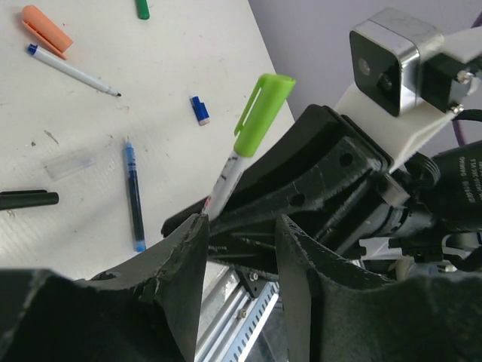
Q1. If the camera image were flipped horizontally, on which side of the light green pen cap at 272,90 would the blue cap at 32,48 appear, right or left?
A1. right

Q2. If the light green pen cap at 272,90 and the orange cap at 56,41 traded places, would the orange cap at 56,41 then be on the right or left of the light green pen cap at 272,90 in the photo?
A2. right

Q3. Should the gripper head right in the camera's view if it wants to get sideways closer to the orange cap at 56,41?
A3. no

